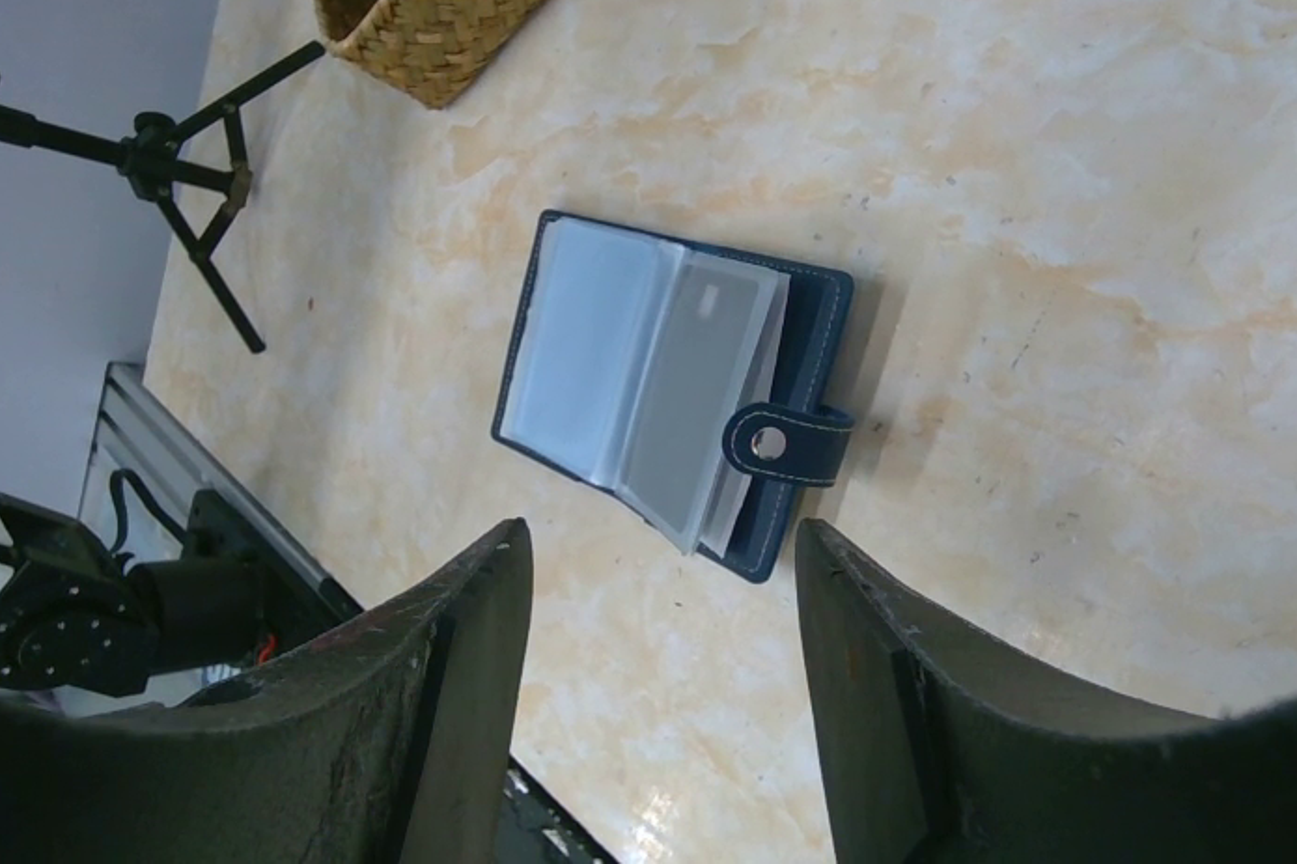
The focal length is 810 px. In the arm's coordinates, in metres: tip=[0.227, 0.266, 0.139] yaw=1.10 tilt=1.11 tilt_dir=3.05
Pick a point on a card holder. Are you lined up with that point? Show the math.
Card holder: at (786, 435)
Where the gripper would land if lowered vertically: (918, 525)
Gap right in the image ≈ -0.024 m
Gap up in the image ≈ 0.026 m
Image right, in the arm's axes = (cos(yaw), sin(yaw)) = (cos(1.10), sin(1.10)) = (0.454, 0.891)
Image up, in the arm's axes = (-sin(yaw), cos(yaw)) = (-0.891, 0.454)
Move = gap right * image right + gap up * image up = -0.024 * (0.454, 0.891) + 0.026 * (-0.891, 0.454) = (-0.034, -0.010) m
Goal = tip + move = (0.227, 0.266) + (-0.034, -0.010) = (0.193, 0.256) m
Length of the move = sqrt((-0.034)^2 + (-0.010)^2) = 0.035 m
Lined up (within 0.02 m)? 0.035 >= 0.02, so no
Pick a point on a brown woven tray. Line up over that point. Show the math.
Brown woven tray: at (418, 23)
Where the gripper would land if lowered vertically: (918, 525)
Gap right in the image ≈ -0.191 m
Gap up in the image ≈ 0.212 m
Image right, in the arm's axes = (cos(yaw), sin(yaw)) = (cos(1.10), sin(1.10)) = (0.454, 0.891)
Image up, in the arm's axes = (-sin(yaw), cos(yaw)) = (-0.891, 0.454)
Move = gap right * image right + gap up * image up = -0.191 * (0.454, 0.891) + 0.212 * (-0.891, 0.454) = (-0.276, -0.074) m
Goal = tip + move = (0.227, 0.266) + (-0.276, -0.074) = (-0.049, 0.192) m
Length of the move = sqrt((-0.276)^2 + (-0.074)^2) = 0.286 m
Lined up before moving (within 0.02 m)? 0.286 >= 0.02, so no
